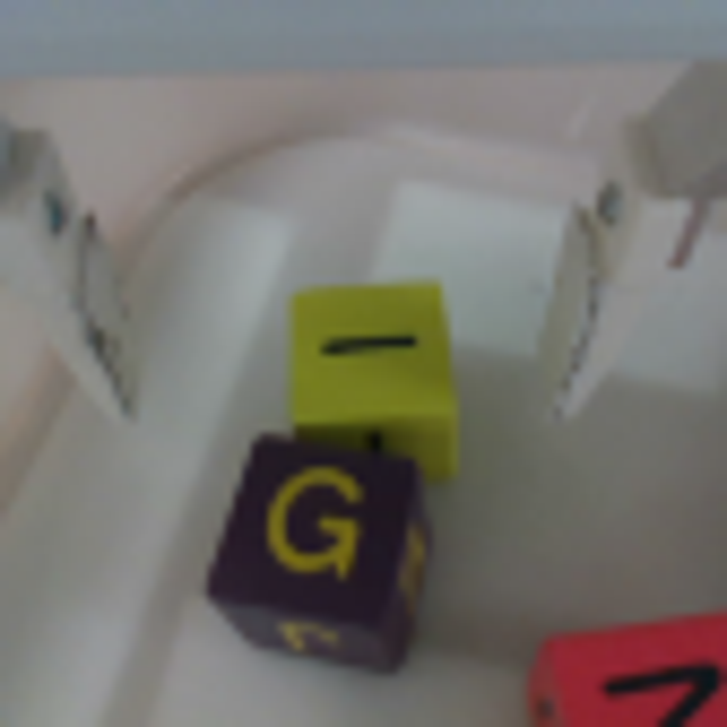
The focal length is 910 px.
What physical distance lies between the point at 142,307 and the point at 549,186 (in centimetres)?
12.1

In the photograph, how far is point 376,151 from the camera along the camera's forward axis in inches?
10.76

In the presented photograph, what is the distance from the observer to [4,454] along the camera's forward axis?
22.7 cm

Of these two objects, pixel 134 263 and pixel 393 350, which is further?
pixel 134 263

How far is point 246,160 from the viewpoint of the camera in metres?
0.273

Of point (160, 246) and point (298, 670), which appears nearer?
point (298, 670)

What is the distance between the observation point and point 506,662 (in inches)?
8.06

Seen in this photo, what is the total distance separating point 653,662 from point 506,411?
0.081 meters

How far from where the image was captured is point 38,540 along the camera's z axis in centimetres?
22.2

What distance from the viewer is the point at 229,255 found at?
258mm

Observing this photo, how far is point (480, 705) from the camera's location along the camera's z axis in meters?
0.201

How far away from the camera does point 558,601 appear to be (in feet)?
0.690

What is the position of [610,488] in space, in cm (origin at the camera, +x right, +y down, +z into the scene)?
(5.8, 3.0, 22.3)

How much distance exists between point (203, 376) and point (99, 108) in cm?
7.8

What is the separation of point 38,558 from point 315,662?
7.2cm

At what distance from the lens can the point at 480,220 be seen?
0.854ft

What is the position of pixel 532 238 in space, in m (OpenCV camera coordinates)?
(0.045, -0.036, 0.257)

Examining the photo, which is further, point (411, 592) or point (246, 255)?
point (246, 255)

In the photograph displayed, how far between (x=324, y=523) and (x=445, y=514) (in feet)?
0.157

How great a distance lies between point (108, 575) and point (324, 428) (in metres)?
0.069

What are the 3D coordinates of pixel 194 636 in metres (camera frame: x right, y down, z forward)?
(-0.041, 0.063, 0.211)
